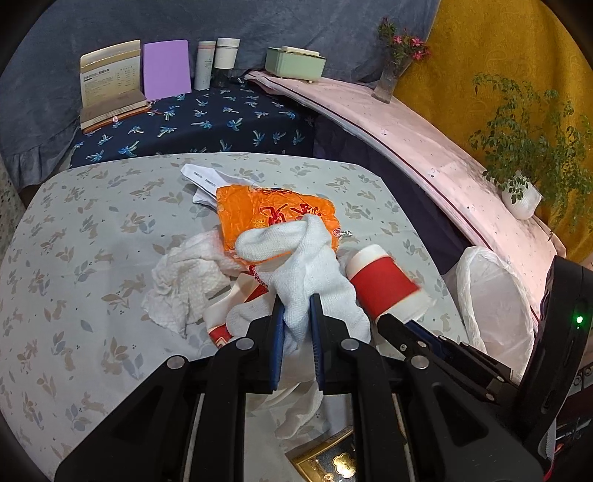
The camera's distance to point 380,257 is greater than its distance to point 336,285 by 0.085 meters.
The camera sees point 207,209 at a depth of 0.256 meters.
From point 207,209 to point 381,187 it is 0.294 meters.
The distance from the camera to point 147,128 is 0.403 meters.
